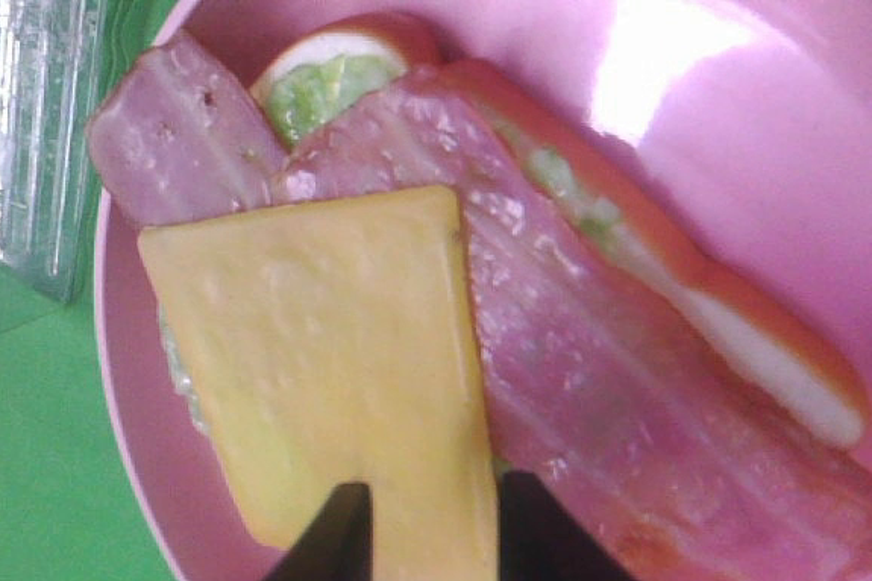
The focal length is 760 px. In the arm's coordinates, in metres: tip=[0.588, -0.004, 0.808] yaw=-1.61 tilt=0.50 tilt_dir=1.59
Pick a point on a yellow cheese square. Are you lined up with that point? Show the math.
Yellow cheese square: pixel (320, 314)
Where the gripper would land: (494, 451)
Error right in the image ≈ -0.040 m
Error up in the image ≈ 0.019 m
Image right, in the arm's axes = (cos(yaw), sin(yaw)) = (cos(-1.61), sin(-1.61)) = (-0.039, -0.999)
Image up, in the arm's axes = (-sin(yaw), cos(yaw)) = (0.999, -0.039)
Move = error right * image right + error up * image up = -0.040 * (-0.039, -0.999) + 0.019 * (0.999, -0.039) = (0.021, 0.039) m
Goal = tip + move = (0.588, -0.004) + (0.021, 0.039) = (0.609, 0.035) m
Distance to move = sqrt(0.021^2 + 0.039^2) = 0.044 m
Lined up (within 0.02 m)? 0.044 >= 0.02, so no
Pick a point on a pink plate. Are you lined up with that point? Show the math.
Pink plate: pixel (762, 109)
Where the gripper would land: (494, 451)
Error right in the image ≈ 0.033 m
Error up in the image ≈ 0.061 m
Image right, in the arm's axes = (cos(yaw), sin(yaw)) = (cos(-1.61), sin(-1.61)) = (-0.039, -0.999)
Image up, in the arm's axes = (-sin(yaw), cos(yaw)) = (0.999, -0.039)
Move = error right * image right + error up * image up = 0.033 * (-0.039, -0.999) + 0.061 * (0.999, -0.039) = (0.060, -0.035) m
Goal = tip + move = (0.588, -0.004) + (0.060, -0.035) = (0.648, -0.039) m
Distance to move = sqrt(0.060^2 + (-0.035)^2) = 0.069 m
Lined up (within 0.02 m)? 0.069 >= 0.02, so no
